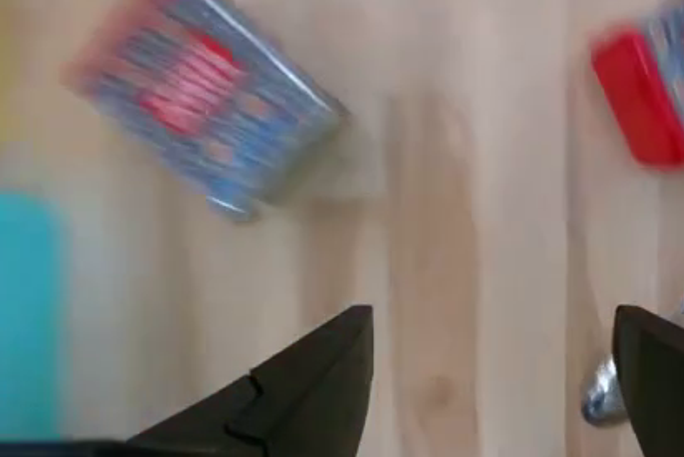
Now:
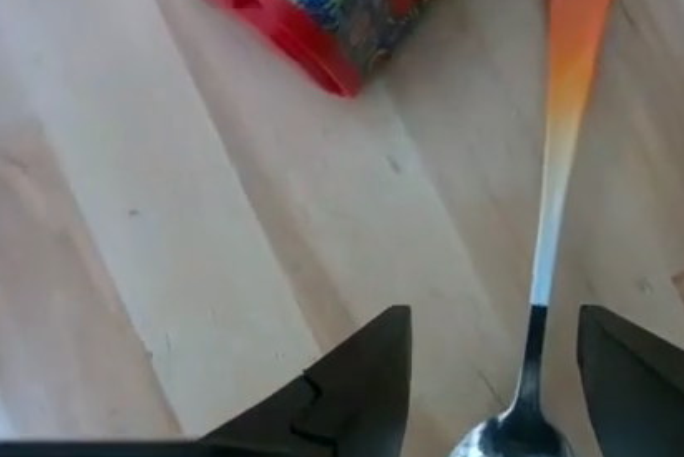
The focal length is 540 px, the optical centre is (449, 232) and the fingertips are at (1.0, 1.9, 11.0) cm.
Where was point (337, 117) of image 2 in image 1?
[630, 175]
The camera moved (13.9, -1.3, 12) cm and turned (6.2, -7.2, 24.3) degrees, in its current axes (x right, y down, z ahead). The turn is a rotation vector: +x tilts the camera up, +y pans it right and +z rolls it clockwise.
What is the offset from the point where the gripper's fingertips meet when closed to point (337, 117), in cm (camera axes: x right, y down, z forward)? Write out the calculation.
In image 1: (630, 175)
Lens distortion: small
Corrected for the turn = (630, 175) rotated by (-6.2, 7.2, -24.3) degrees = (675, 144)
Disparity in x = 675 - 337 = 338 px
Pixels from centre = 675 - 449 = 226 px
Depth = (focal length * move right - pixels from centre * move ahead) / disparity = (540 * 13.9 - 226 * 12) / 338 = (7506 - 2712) / 338 = 4794 / 338 = 14.2 cm
Right of the camera = (x - centre x) * depth / focal length = (337 - 449) * 14.2 / 540 = -2.9 cm
Down from the camera = (y - centre y) * depth / focal length = (117 - 232) * 14.2 / 540 = -3.0 cm
From the fingertips = (right, down, depth) - fingertips = (-2.9, -3.0, 14.2) - (1.0, 1.9, 11.0) = (-3.9, -4.9, 3.2) cm
Between the fingers? no
